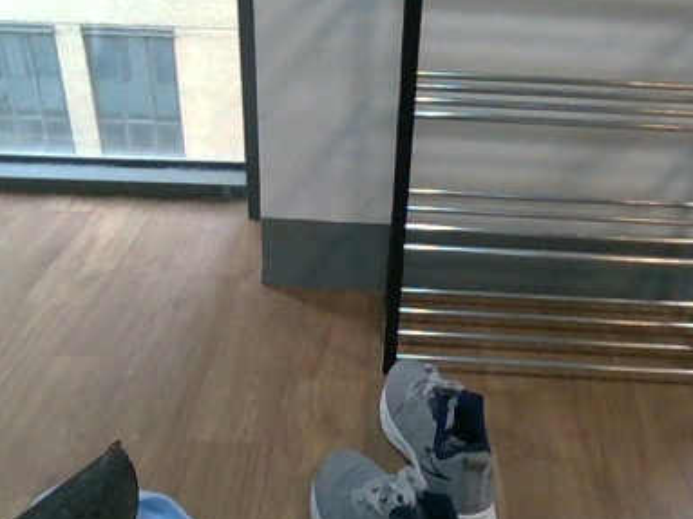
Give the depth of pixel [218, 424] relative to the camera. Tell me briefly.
Pixel [218, 424] sits 0.88 meters from the camera.
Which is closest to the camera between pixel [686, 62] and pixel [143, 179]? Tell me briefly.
The nearer to the camera, of pixel [686, 62] and pixel [143, 179], is pixel [686, 62].
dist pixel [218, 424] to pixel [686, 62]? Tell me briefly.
In the real scene, pixel [218, 424] and pixel [686, 62] are separated by 0.76 meters, point to point.
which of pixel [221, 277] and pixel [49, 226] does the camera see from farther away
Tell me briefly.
Of pixel [221, 277] and pixel [49, 226], the more distant from the viewpoint is pixel [49, 226].
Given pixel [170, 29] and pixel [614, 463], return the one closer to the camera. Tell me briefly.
Of pixel [170, 29] and pixel [614, 463], the lower depth value goes to pixel [614, 463].
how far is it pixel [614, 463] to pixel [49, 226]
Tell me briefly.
The direct distance between pixel [614, 463] and pixel [49, 226] works out to 1.12 meters.
